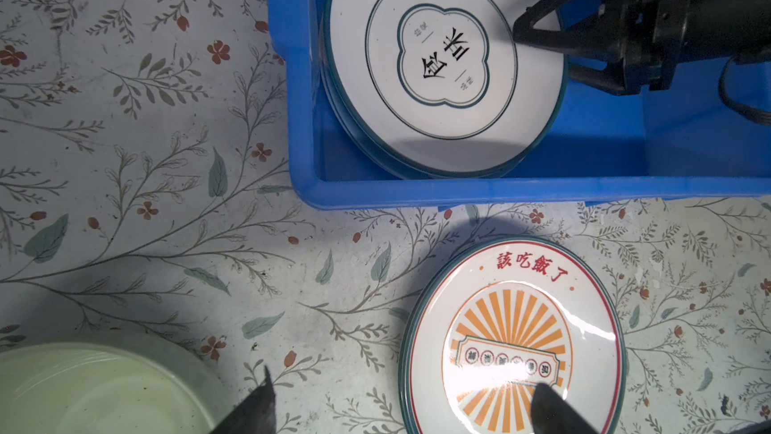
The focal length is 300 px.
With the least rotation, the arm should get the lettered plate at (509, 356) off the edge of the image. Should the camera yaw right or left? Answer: Left
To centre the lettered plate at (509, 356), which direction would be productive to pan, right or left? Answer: Right
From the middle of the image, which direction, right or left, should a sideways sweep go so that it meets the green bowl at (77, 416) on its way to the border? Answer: Left
